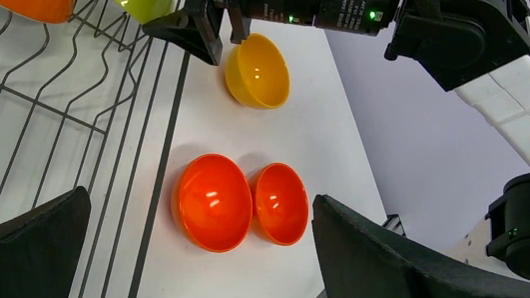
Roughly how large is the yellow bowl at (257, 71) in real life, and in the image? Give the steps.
Physical span ≈ 11.3 cm
Edges: (257, 34), (257, 108)
Span in pixels = 108 − 34 = 74 px
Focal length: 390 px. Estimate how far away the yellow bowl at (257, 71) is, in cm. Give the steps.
Depth = focal length × physical span / span in pixels = 390 × 11.3 / 74 = 59.6 cm
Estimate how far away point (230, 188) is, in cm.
49.4
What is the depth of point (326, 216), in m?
0.131
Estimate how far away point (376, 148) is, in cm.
86.2
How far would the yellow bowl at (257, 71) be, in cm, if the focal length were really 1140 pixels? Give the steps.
Depth = focal length × physical span / span in pixels = 1140 × 11.3 / 74 = 174.1 cm
